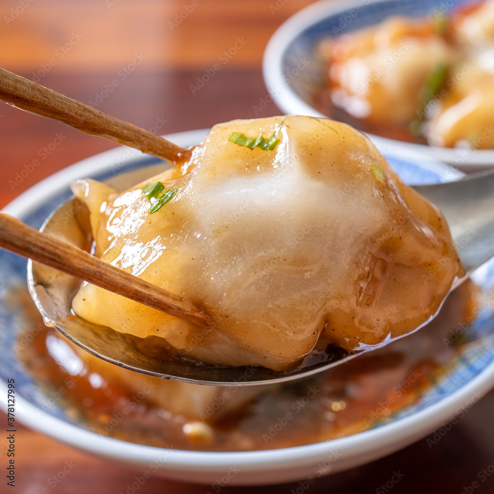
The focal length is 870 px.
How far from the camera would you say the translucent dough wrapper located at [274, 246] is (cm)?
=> 13.2 centimeters
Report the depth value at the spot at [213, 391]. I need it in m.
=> 0.161 meters
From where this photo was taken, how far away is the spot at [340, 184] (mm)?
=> 136 millimeters
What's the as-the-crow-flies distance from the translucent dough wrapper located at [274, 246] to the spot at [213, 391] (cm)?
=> 4.0 centimeters
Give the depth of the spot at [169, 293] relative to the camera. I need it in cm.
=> 13.1 centimeters
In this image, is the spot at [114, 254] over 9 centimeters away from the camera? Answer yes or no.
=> yes
